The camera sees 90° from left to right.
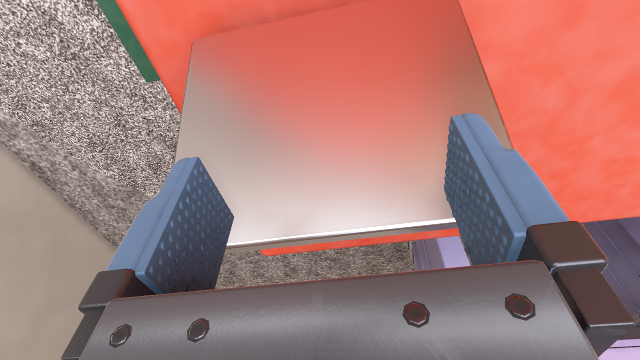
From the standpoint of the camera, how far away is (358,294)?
6.3 centimetres

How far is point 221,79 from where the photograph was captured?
25.1 cm

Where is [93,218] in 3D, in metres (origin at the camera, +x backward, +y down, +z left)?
(-1.643, 0.198, 1.167)

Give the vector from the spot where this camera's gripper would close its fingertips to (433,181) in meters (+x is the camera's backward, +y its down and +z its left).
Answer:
(-0.052, 0.003, -0.063)

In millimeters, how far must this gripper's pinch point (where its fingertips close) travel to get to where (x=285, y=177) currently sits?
76

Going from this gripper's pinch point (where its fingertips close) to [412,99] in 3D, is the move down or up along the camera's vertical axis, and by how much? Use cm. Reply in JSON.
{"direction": "up", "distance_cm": 5.0}

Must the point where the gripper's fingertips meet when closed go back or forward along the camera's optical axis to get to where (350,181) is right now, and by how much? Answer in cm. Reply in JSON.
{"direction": "forward", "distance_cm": 6.2}

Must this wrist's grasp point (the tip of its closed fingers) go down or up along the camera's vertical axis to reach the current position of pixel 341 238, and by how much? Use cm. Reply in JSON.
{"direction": "down", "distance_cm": 3.7}

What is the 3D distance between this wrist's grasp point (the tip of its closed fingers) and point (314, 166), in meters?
0.07

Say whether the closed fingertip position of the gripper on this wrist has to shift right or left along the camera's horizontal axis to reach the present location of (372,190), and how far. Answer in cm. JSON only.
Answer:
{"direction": "right", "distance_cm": 2.8}

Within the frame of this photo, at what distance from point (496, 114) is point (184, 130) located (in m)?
0.21

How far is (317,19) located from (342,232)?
0.18m

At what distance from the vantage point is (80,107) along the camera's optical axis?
119.8cm

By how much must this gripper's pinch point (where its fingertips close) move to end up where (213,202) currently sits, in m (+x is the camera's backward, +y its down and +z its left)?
(-0.001, 0.012, 0.047)

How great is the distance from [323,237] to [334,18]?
0.580 ft

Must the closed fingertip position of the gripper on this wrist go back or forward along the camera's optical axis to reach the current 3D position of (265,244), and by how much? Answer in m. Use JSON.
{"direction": "forward", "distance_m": 0.058}

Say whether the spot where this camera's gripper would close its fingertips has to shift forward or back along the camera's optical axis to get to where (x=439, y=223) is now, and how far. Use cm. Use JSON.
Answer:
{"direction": "forward", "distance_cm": 4.3}

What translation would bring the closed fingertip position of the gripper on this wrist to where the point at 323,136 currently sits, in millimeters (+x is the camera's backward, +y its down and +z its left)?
(-79, -26, 0)

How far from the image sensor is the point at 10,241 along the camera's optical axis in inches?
51.27

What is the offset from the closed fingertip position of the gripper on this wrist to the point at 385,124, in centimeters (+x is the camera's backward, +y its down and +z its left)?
(-7.4, -3.3, -4.0)
